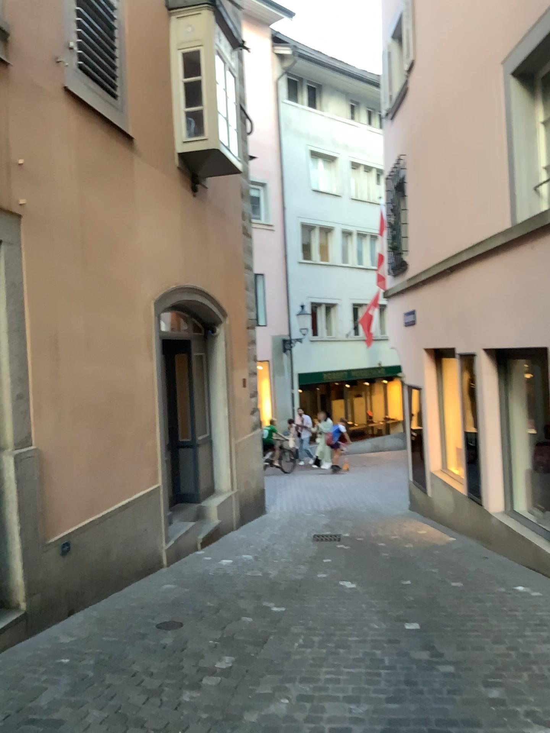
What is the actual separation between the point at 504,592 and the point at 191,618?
2431 mm

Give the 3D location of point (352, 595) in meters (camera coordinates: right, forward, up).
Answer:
(0.62, 4.84, -1.87)

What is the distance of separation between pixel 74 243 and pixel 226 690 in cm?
334

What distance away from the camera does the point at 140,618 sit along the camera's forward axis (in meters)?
4.33

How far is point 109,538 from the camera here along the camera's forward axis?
16.3 feet

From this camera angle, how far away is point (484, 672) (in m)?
3.29

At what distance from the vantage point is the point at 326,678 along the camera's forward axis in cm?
329

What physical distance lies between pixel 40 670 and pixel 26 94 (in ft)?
12.0

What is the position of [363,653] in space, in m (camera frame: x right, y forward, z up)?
(0.54, 3.65, -1.75)

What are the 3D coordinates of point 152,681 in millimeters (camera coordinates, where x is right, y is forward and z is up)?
(-651, 3281, -1725)

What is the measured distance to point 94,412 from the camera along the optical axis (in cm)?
498

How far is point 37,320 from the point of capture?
4285mm

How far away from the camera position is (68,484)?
180 inches

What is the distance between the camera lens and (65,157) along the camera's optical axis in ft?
15.5

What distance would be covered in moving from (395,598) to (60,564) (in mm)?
2515

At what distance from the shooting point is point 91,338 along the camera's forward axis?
4996mm
